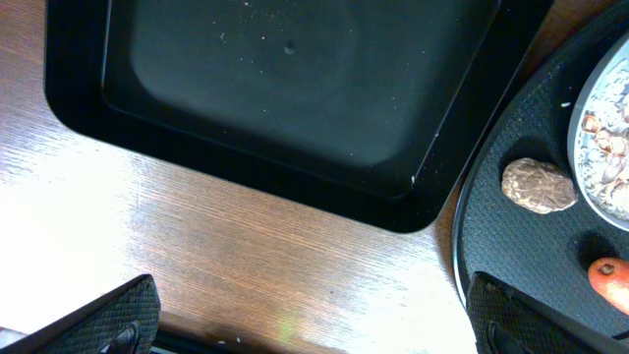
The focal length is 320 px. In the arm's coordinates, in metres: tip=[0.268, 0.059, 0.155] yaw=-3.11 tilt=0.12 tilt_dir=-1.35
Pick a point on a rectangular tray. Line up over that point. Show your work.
Rectangular tray: pixel (321, 99)
Going straight down, the gripper lands at: (319, 152)
Offset right in the image: about 0.001 m
Offset up in the image: about 0.040 m
Image right, in the arm's axes = (cos(yaw), sin(yaw)) = (cos(-3.11), sin(-3.11)) = (-1.000, -0.032)
Image up, in the arm's axes = (-sin(yaw), cos(yaw)) = (0.032, -1.000)
Move = offset right * image right + offset up * image up = 0.001 * (-1.000, -0.032) + 0.040 * (0.032, -1.000) = (0.000, -0.040) m
Target = tip + move = (0.268, 0.059) + (0.000, -0.040) = (0.268, 0.019) m
Distance to move = sqrt(0.000^2 + (-0.040)^2) = 0.040 m
Lined up before the move (within 0.02 m)? 0.040 >= 0.02, so no
